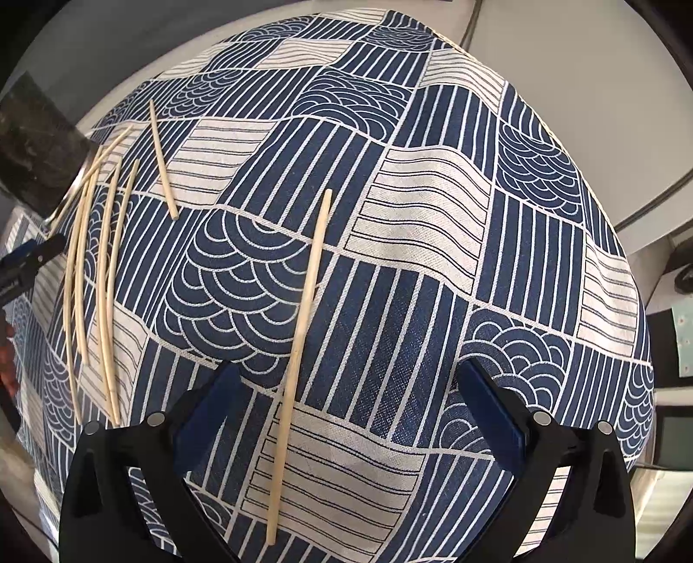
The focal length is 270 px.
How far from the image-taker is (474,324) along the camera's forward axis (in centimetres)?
11.2

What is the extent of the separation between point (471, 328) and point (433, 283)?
28 mm

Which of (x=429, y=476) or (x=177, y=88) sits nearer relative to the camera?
(x=429, y=476)

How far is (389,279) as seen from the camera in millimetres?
119

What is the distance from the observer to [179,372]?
0.364 ft

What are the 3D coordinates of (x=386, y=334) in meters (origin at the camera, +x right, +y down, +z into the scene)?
(0.017, 0.020, 0.113)

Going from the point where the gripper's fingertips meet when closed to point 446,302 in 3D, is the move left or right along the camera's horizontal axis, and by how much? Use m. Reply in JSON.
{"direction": "right", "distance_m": 0.044}

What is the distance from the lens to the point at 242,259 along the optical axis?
123 mm

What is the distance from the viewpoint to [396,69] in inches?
6.33

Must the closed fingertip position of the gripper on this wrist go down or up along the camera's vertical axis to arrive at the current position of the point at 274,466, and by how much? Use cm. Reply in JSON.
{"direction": "down", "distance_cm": 4.6}

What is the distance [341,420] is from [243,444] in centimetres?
4.9

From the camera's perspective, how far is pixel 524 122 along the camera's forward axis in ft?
0.47

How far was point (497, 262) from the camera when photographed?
11.9cm

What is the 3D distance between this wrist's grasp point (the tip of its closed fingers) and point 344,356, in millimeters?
19

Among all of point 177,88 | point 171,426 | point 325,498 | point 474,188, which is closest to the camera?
point 171,426

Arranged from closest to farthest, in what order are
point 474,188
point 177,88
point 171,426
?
point 171,426
point 474,188
point 177,88

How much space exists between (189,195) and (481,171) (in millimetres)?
174

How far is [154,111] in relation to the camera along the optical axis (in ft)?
0.54

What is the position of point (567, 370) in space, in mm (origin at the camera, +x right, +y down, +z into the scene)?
(123, 46, 105)

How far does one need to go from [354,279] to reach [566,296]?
0.12 metres

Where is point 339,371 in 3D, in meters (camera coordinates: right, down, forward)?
(-0.003, 0.036, 0.110)

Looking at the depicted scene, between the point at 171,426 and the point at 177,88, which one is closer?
the point at 171,426

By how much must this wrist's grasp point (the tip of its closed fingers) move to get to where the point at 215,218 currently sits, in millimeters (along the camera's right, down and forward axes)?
(-72, -74, 1)

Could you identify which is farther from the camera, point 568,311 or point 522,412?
point 568,311

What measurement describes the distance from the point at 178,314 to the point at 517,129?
0.25 metres

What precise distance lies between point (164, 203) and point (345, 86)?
0.15 metres

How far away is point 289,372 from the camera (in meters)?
0.11
